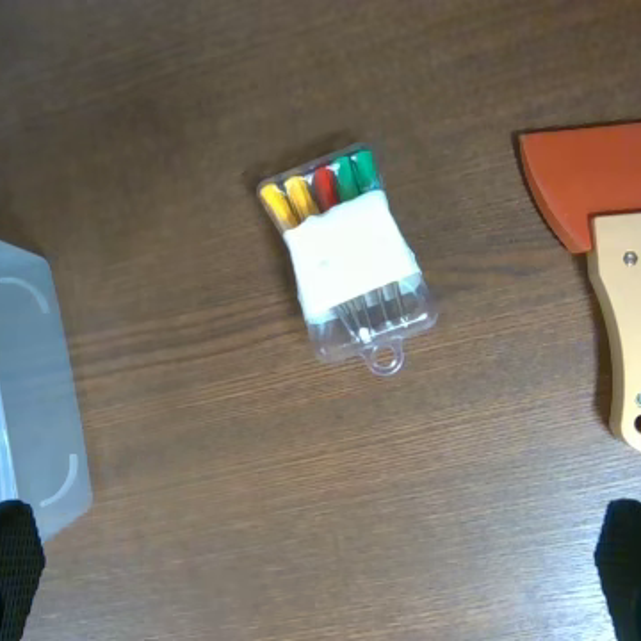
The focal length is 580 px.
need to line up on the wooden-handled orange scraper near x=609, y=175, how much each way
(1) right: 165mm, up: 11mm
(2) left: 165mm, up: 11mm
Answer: 1
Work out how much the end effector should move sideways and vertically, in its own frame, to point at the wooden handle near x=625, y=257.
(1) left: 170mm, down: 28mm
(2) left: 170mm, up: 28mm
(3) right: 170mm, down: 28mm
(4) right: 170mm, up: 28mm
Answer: 3
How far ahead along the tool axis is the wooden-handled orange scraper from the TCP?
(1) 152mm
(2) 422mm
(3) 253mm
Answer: 3
